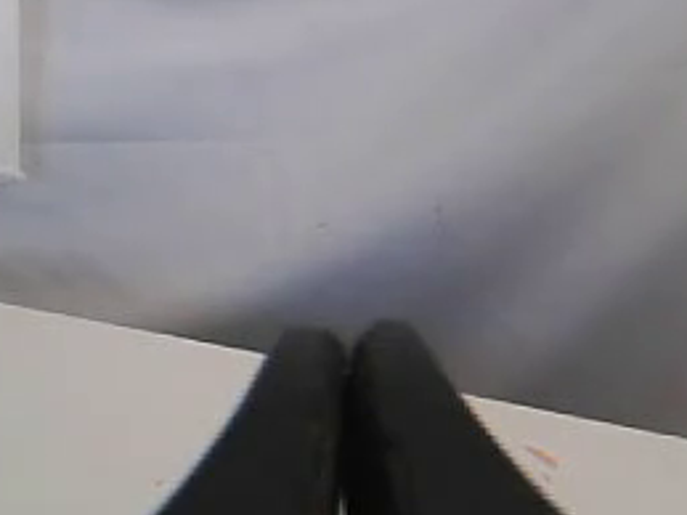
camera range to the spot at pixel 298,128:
85.2 centimeters.
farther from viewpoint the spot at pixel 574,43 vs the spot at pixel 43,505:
The spot at pixel 574,43.
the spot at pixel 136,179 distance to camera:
87.7 centimeters.
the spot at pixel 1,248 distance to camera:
90.6 centimeters.
